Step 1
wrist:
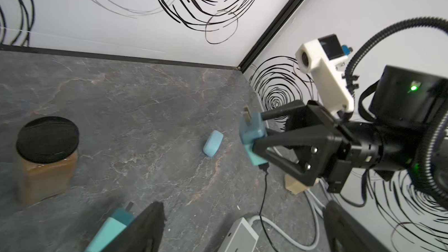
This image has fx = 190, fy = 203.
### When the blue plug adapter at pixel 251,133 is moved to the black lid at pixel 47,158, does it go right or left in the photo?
left

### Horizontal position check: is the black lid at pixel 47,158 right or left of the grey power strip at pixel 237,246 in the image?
left

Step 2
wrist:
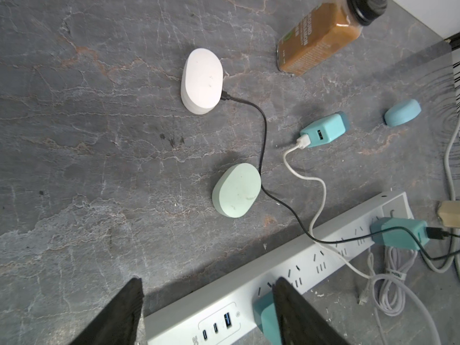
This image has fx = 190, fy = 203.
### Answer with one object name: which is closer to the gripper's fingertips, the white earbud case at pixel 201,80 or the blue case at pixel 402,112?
the white earbud case

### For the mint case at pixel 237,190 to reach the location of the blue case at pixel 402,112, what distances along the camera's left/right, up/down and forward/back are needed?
right 31.2 centimeters, then up 11.7 centimeters, then forward 14.0 centimeters

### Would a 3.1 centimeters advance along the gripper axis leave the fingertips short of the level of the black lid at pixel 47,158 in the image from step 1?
yes

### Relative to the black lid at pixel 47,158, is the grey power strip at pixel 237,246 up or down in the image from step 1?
down

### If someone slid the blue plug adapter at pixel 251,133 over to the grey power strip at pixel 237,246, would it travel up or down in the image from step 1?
down

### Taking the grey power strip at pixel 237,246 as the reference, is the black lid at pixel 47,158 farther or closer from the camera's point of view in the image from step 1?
closer

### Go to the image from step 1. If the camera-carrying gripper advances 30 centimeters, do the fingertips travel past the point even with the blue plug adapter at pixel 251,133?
yes

